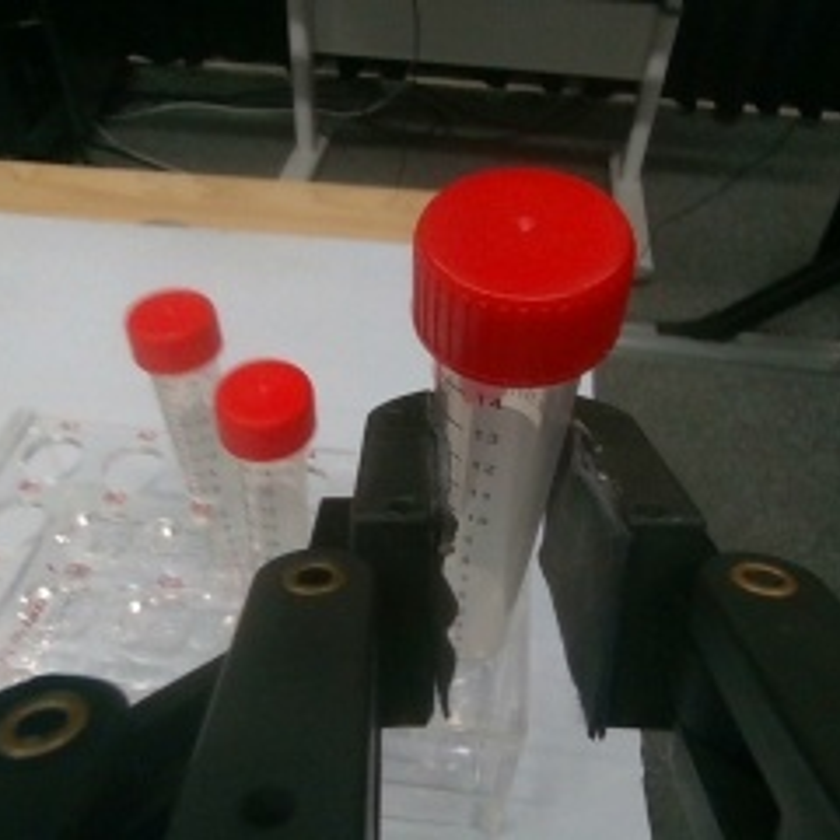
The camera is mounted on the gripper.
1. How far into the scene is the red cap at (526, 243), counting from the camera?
The red cap at (526, 243) sits about 2 inches away.
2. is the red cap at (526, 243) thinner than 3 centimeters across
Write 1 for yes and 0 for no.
1
